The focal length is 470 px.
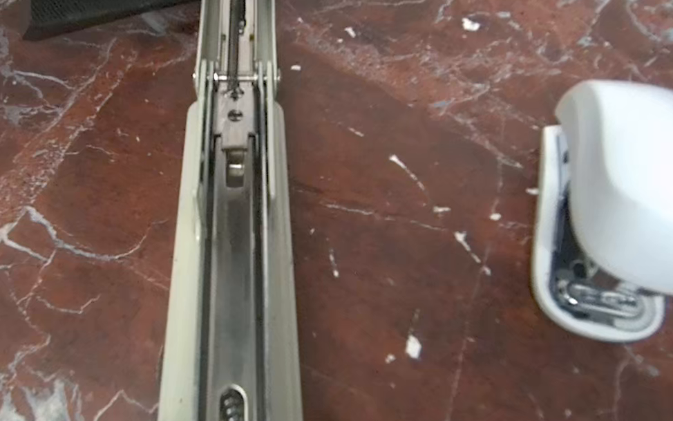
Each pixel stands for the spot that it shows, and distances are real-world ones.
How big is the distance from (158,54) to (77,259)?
82 mm

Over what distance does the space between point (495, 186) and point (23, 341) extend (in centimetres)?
14.7

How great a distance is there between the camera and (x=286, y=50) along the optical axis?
0.175m

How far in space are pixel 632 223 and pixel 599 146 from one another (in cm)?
2.2

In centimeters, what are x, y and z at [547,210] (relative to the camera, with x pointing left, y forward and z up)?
(-5.6, 14.8, 0.0)

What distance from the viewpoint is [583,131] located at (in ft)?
0.445

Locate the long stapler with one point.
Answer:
(232, 256)

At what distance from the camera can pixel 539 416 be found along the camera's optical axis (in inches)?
5.05

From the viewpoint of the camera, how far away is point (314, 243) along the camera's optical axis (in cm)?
14.2

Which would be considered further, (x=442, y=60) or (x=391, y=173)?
(x=442, y=60)

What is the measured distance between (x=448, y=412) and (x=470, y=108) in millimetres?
91

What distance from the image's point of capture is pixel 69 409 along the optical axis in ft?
0.368

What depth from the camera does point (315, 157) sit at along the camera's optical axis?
155 mm

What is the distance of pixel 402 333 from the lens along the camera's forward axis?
13.3 cm

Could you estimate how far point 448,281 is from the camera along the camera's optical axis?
5.56 inches

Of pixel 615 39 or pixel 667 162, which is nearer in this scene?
pixel 667 162

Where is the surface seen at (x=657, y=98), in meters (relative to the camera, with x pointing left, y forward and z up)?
(-0.075, 0.137, 0.026)

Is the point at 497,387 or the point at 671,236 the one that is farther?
the point at 497,387
